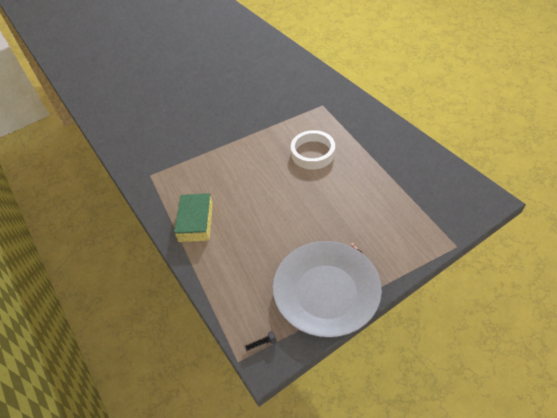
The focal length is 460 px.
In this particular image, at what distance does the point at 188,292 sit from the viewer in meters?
0.800

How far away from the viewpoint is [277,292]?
2.507 feet

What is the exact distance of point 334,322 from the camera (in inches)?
29.04

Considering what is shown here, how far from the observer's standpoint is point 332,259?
0.810 m

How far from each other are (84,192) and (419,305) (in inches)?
51.60

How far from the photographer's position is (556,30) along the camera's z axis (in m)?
2.253

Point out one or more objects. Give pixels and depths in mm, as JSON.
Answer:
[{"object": "sponge", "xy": [194, 218], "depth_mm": 858}, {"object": "bolt", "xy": [262, 341], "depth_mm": 721}, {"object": "plate", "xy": [327, 288], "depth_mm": 781}]

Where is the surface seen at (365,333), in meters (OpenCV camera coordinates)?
(0.259, 0.370, 1.371)

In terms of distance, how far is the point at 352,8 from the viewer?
8.263 ft

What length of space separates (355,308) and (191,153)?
50.0cm

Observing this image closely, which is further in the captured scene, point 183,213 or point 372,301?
point 183,213

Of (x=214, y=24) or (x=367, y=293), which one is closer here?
(x=367, y=293)

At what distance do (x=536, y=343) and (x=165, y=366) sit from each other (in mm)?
1066

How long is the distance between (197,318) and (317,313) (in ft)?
2.542

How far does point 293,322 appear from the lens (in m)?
0.728

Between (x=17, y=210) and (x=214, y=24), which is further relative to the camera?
(x=17, y=210)

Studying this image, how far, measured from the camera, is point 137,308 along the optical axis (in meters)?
1.475

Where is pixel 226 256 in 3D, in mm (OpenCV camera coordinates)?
(-95, 87, 840)
